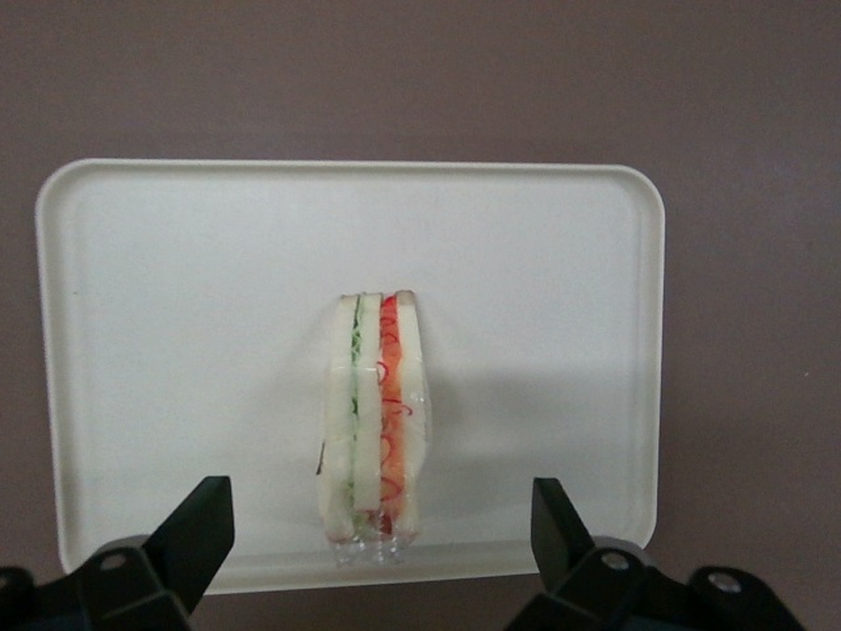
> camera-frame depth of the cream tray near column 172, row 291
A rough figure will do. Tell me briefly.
Estimated at 31 cm.
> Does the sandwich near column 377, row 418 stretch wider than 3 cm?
Yes.
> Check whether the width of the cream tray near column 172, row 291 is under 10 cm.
No.
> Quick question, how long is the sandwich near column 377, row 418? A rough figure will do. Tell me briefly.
14 cm, roughly.
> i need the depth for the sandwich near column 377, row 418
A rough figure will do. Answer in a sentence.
The sandwich near column 377, row 418 sits about 26 cm away.
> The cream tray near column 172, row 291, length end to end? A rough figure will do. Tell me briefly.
Roughly 39 cm.
